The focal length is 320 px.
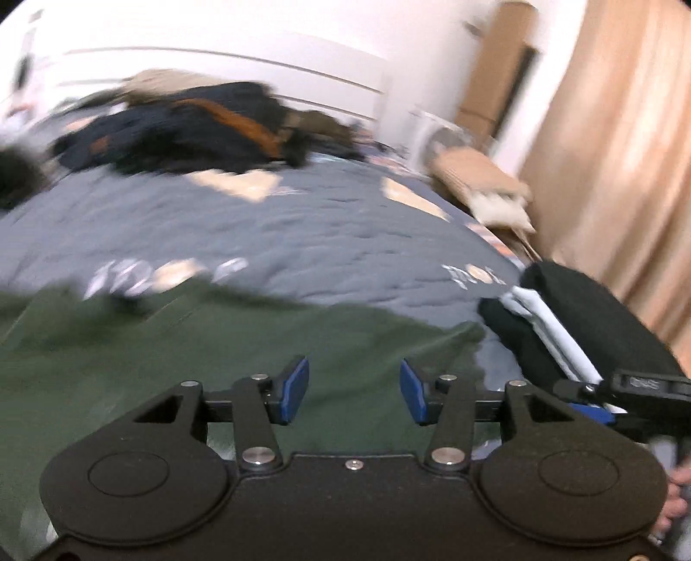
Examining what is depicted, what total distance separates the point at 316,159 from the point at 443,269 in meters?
0.61

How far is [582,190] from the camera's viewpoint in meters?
1.10

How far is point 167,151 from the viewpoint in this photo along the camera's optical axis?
1.861 feet

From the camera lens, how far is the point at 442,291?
0.50 metres

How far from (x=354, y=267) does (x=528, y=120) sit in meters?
1.53

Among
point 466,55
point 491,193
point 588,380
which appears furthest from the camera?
point 466,55

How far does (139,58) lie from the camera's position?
92.4cm

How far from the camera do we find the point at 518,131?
4.706ft

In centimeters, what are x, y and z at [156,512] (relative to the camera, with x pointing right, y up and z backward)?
(-3.5, -4.0, -3.8)

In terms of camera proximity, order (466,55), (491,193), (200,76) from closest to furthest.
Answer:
(200,76), (491,193), (466,55)

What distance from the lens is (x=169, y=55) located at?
0.99 m

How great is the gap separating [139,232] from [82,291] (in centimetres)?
14.5

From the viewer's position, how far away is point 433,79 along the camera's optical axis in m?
1.63

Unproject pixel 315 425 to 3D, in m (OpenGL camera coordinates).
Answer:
(-0.032, -0.113, -0.242)

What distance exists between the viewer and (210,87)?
27.01 inches

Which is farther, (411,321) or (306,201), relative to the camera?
(306,201)

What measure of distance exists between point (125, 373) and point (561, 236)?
5.078 ft

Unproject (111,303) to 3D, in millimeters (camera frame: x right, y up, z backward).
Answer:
(-231, -17, -243)

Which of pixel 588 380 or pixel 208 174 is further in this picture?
pixel 208 174

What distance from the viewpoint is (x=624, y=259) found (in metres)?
0.95

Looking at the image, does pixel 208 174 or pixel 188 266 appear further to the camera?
pixel 208 174

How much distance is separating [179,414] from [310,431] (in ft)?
0.60

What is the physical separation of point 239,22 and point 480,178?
1343 mm
